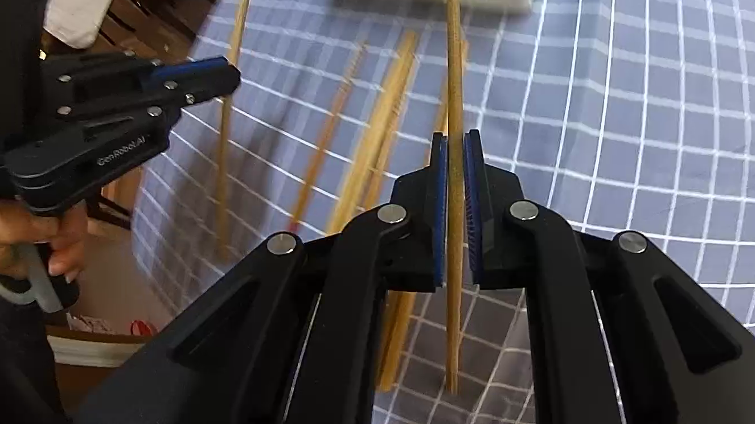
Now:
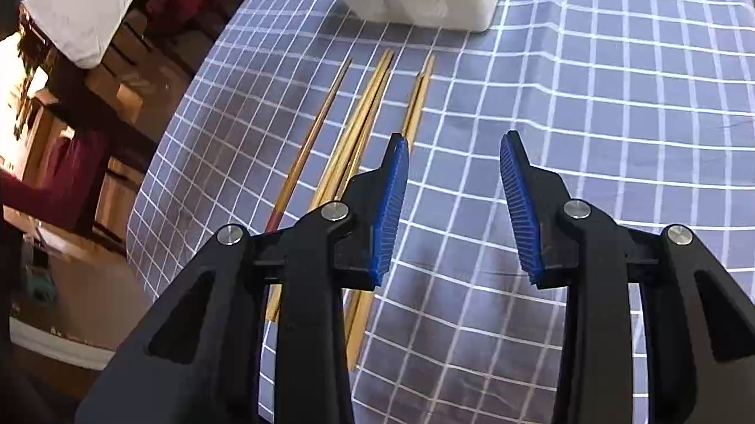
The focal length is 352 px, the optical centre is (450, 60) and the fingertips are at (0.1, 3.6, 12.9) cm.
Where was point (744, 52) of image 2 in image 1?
out of view
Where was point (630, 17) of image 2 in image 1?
[683, 5]
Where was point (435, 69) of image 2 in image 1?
[469, 58]
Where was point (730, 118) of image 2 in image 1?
out of view
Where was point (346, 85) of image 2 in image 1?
[364, 73]
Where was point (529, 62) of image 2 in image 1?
[579, 54]
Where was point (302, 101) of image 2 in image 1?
[315, 91]
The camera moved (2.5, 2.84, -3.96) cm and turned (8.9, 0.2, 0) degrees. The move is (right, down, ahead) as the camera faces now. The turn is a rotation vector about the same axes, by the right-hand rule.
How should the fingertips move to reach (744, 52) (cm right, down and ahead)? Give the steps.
Same point in image 1: out of view, so can't triangulate
Estimated depth ~ 21.2 cm
Right of the camera ~ 24.0 cm
Down from the camera ~ -0.6 cm
Offset = (right, down, depth) - fingertips = (24.0, -0.6, 21.2) - (0.1, 3.6, 12.9) = (23.9, -4.2, 8.3) cm
Between the fingers? no
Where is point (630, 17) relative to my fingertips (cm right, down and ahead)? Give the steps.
Same point in image 1: (683, 5)
Lens distortion: too large to triangulate
Estimated depth ~ 26.1 cm
Right of the camera ~ 14.8 cm
Down from the camera ~ -3.5 cm
Offset = (right, down, depth) - fingertips = (14.8, -3.5, 26.1) - (0.1, 3.6, 12.9) = (14.7, -7.1, 13.2) cm
Between the fingers? no
